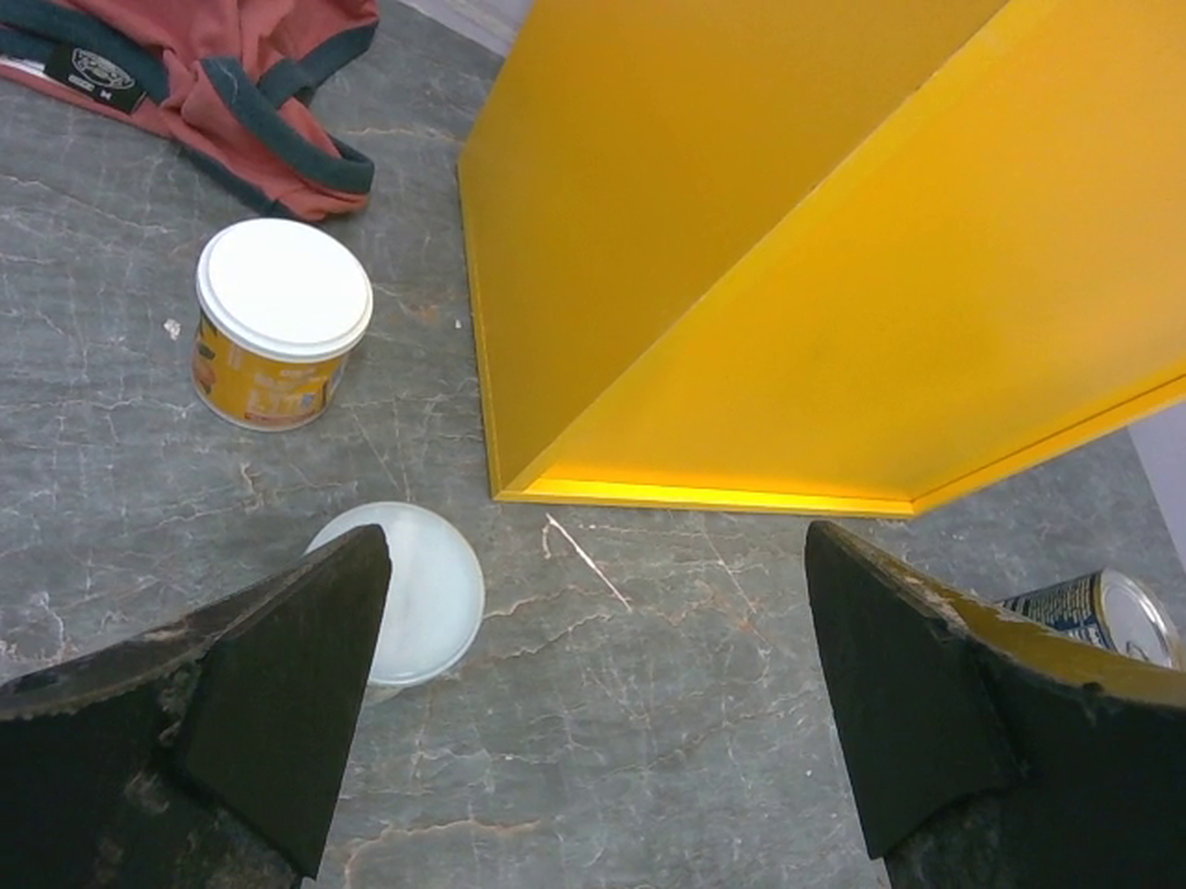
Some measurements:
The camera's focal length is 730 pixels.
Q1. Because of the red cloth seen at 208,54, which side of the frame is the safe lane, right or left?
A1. right

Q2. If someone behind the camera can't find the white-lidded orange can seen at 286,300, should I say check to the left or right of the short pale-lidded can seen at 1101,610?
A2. left

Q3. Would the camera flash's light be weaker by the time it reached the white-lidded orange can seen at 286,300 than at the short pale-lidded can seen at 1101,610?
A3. no

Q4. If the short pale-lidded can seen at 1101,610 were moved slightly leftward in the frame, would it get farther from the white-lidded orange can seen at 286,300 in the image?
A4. no

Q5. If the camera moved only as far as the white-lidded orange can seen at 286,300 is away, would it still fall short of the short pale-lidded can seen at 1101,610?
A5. yes

